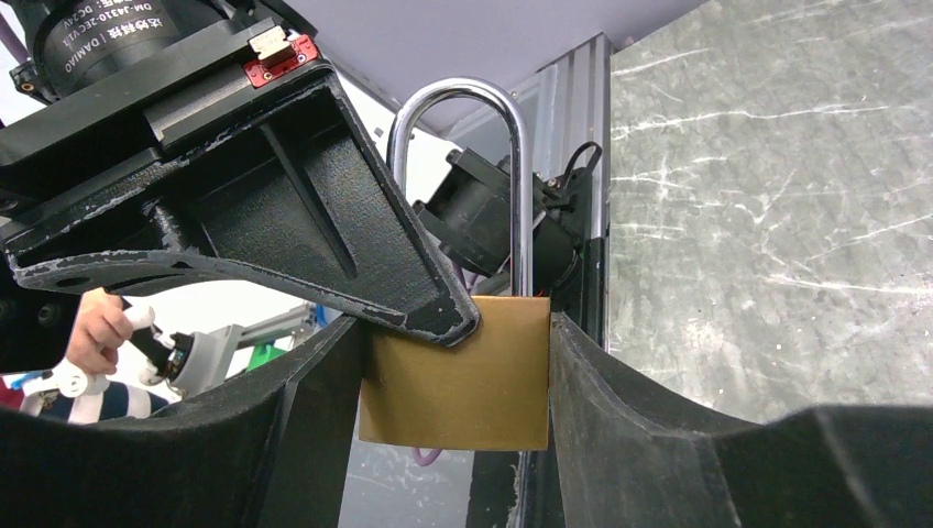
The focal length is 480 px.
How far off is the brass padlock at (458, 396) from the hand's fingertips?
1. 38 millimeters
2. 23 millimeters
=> 2
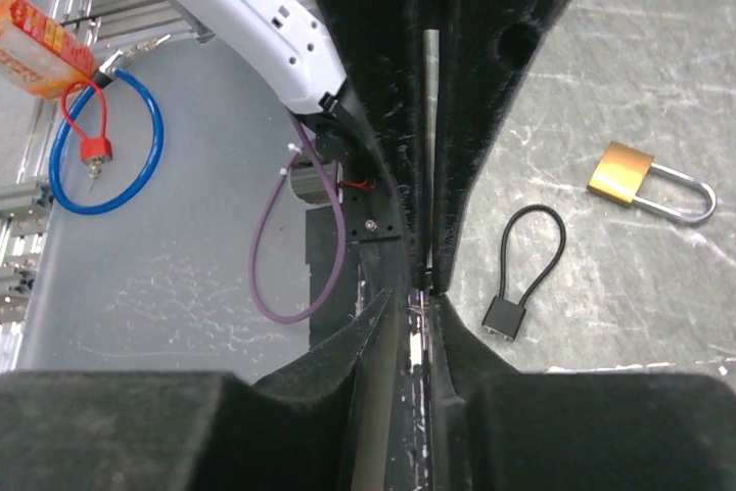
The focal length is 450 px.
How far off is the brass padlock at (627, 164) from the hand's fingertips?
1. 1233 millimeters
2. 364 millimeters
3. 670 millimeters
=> 2
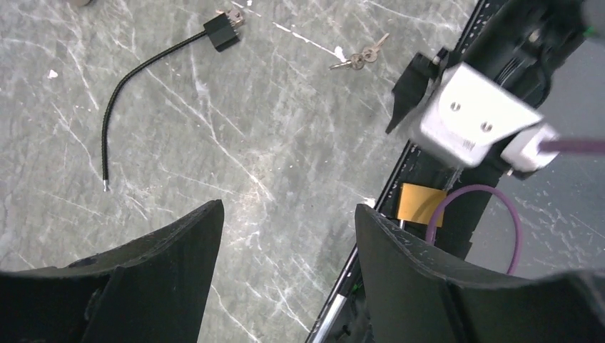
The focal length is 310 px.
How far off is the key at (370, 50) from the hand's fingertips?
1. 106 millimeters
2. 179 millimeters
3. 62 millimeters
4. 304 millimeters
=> 4
